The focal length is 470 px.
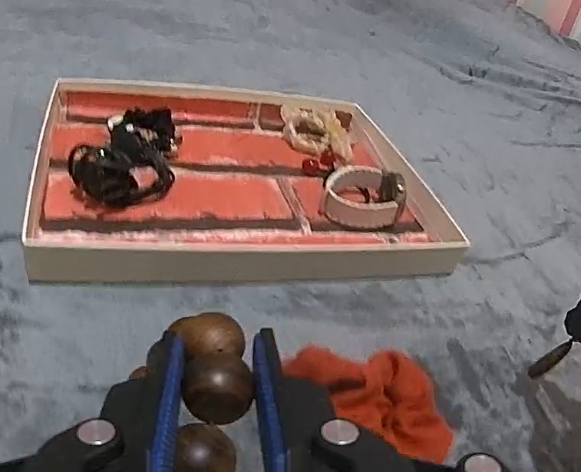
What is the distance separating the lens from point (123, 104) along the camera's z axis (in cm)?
43.8

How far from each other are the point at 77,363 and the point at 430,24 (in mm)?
1077

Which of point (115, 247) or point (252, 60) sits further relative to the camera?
point (252, 60)

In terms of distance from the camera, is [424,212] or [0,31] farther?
[0,31]

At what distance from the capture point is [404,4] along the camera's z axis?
1.111 m

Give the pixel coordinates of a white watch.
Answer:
(362, 193)

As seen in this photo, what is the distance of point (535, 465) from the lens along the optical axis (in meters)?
0.264

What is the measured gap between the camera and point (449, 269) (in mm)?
386

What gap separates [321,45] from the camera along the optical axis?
79.0 centimetres

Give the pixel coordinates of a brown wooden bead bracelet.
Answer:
[211, 388]

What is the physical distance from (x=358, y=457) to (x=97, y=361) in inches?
8.11

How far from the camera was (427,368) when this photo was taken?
0.304m

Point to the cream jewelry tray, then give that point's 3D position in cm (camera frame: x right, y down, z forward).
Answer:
[244,262], at (-2.9, 1.7, 30.0)

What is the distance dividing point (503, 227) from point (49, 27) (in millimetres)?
657

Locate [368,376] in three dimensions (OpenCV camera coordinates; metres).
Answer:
(0.037, 0.065, 0.211)

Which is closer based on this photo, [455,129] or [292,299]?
[292,299]

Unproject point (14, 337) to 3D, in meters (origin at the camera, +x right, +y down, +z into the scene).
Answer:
(-0.152, 0.059, 0.229)

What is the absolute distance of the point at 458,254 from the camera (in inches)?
14.70

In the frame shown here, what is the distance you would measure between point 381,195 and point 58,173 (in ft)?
0.899

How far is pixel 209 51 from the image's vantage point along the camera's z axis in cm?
63.2
